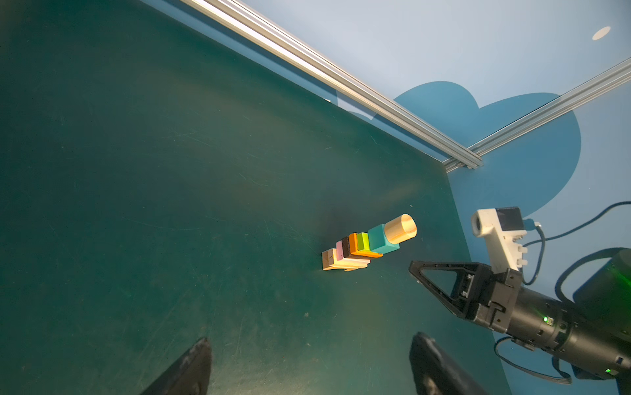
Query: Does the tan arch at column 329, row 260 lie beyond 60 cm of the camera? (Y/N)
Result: N
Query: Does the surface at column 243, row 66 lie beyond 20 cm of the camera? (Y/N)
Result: Y
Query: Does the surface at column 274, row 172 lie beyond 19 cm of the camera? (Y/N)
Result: Y
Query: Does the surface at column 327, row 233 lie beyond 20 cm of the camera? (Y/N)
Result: Y
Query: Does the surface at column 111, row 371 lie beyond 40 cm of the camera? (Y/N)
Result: N
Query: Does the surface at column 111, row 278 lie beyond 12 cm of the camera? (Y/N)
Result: Y
